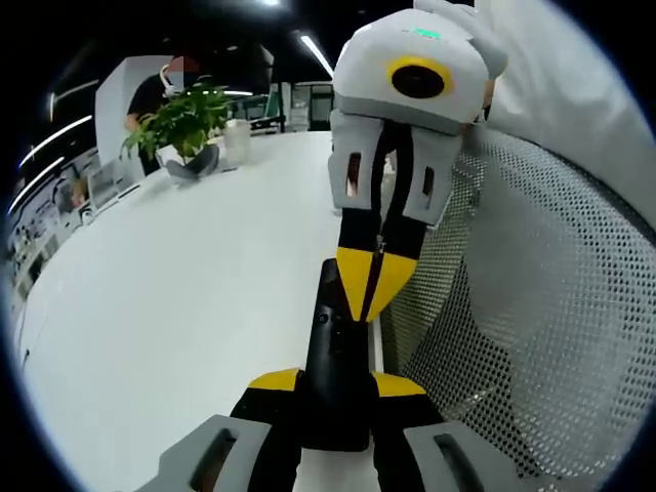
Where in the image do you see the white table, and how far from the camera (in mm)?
(x=175, y=298), 167 millimeters
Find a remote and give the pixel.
(x=333, y=354)
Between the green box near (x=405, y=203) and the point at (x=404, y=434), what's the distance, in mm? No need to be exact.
This image doesn't seem to have a green box in it.
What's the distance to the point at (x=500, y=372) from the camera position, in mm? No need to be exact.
Approx. 117 millimeters
